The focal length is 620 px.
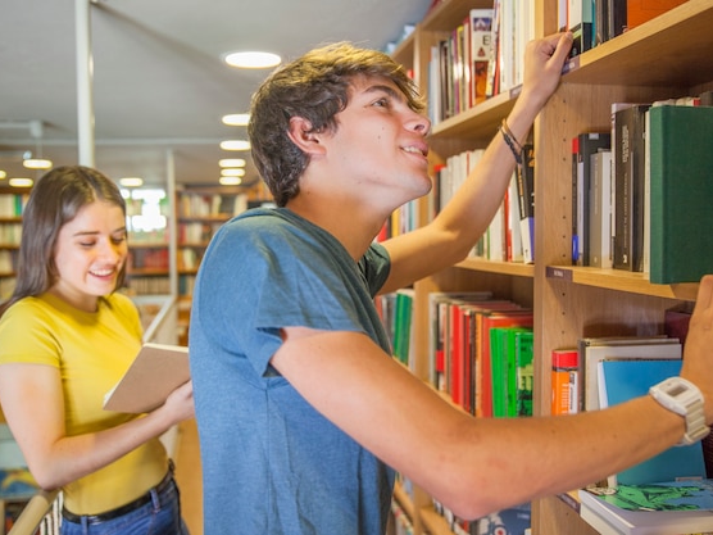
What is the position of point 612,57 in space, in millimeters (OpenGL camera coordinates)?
(419, 344, -1009)

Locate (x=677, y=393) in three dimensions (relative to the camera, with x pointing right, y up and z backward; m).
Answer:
(0.39, -0.15, -0.74)

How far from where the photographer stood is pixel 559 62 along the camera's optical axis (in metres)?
1.18

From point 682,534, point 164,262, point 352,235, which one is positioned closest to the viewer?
point 682,534

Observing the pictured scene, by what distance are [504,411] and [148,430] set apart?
830 mm

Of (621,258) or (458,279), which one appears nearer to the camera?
(621,258)

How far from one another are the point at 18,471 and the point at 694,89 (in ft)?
14.5

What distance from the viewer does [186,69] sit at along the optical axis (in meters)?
2.79

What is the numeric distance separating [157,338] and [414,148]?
2846 millimetres

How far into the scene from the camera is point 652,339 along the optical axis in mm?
1123

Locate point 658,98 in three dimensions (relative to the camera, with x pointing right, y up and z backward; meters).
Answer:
(0.59, 0.33, -1.21)

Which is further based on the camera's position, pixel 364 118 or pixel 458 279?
pixel 458 279

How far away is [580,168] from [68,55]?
2.21m

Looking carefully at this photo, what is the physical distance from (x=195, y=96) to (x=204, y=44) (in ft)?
3.29

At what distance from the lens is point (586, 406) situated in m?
1.12

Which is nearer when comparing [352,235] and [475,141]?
[352,235]

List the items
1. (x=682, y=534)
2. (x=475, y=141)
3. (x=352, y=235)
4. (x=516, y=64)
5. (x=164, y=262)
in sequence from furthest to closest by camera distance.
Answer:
(x=164, y=262), (x=475, y=141), (x=516, y=64), (x=352, y=235), (x=682, y=534)

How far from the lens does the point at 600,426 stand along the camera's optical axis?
0.70 meters

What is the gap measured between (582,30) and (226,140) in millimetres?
4087

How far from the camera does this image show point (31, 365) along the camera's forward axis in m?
1.36

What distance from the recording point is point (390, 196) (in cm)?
107

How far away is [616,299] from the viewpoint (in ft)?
4.03

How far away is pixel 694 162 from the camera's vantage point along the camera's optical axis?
82cm
